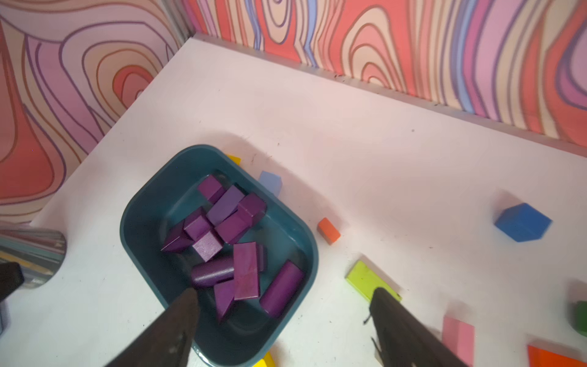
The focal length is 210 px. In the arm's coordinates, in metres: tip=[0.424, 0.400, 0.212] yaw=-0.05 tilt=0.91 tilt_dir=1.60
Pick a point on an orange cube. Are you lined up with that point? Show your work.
Orange cube: at (327, 230)
Where the gripper would land if lowered vertically: (297, 293)
Error right in the picture ≈ 0.041 m
Error up in the picture ≈ 0.070 m
Picture right, in the arm's axes = (cos(yaw), sin(yaw)) = (cos(-0.05), sin(-0.05)) = (0.999, -0.050)
Picture up, in the arm's axes = (-sin(yaw), cos(yaw)) = (0.050, 0.999)
Move = error right × picture right + error up × picture up = 0.041 × (0.999, -0.050) + 0.070 × (0.050, 0.999) = (0.044, 0.068) m
Goal = tip + move = (0.424, 0.400) + (0.044, 0.068) = (0.468, 0.468) m
Length of the move = √(0.044² + 0.068²) = 0.081 m
Lined up (within 0.02 m)? 0.081 ≥ 0.02, so no
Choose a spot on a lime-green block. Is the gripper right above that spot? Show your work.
Lime-green block: at (363, 279)
Where the gripper would land if lowered vertically: (297, 293)
Error right in the picture ≈ 0.083 m
Error up in the picture ≈ 0.015 m
Picture right, in the arm's axes = (cos(yaw), sin(yaw)) = (cos(-0.05), sin(-0.05)) = (0.999, -0.050)
Picture up, in the arm's axes = (-sin(yaw), cos(yaw)) = (0.050, 0.999)
Move = error right × picture right + error up × picture up = 0.083 × (0.999, -0.050) + 0.015 × (0.050, 0.999) = (0.084, 0.011) m
Goal = tip + move = (0.424, 0.400) + (0.084, 0.011) = (0.508, 0.411) m
Length of the move = √(0.084² + 0.011²) = 0.085 m
Lined up (within 0.02 m)? 0.085 ≥ 0.02, so no
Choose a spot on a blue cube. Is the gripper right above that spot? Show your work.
Blue cube: at (270, 180)
Where the gripper would land if lowered vertically: (297, 293)
Error right in the picture ≈ -0.039 m
Error up in the picture ≈ 0.141 m
Picture right, in the arm's axes = (cos(yaw), sin(yaw)) = (cos(-0.05), sin(-0.05)) = (0.999, -0.050)
Picture up, in the arm's axes = (-sin(yaw), cos(yaw)) = (0.050, 0.999)
Move = error right × picture right + error up × picture up = -0.039 × (0.999, -0.050) + 0.141 × (0.050, 0.999) = (-0.032, 0.143) m
Goal = tip + move = (0.424, 0.400) + (-0.032, 0.143) = (0.392, 0.543) m
Length of the move = √((-0.032)² + 0.143²) = 0.147 m
Lined up (within 0.02 m)? 0.147 ≥ 0.02, so no
